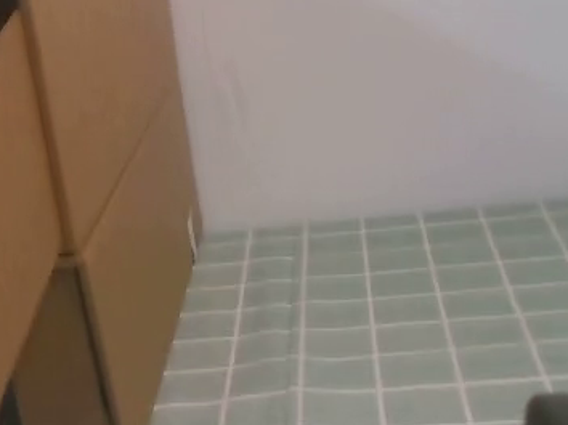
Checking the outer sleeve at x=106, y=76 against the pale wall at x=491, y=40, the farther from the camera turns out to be the pale wall.
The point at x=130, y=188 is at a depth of 57.1 centimetres.
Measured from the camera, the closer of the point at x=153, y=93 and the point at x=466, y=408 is the point at x=466, y=408.
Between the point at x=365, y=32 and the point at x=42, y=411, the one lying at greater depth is the point at x=365, y=32.
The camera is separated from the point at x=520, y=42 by 73.7 centimetres.
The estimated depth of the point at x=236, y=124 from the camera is 76.5 centimetres.
